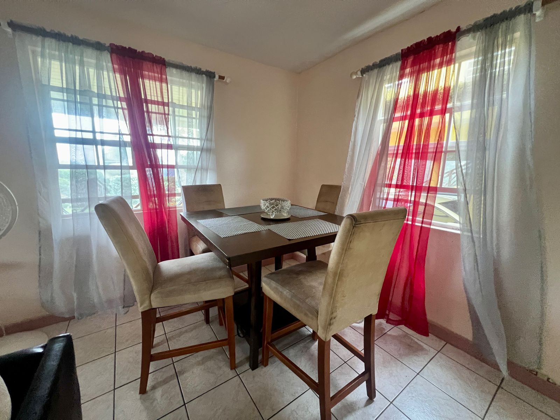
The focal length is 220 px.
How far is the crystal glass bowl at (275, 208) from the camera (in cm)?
161.6
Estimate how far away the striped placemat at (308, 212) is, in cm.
180.4
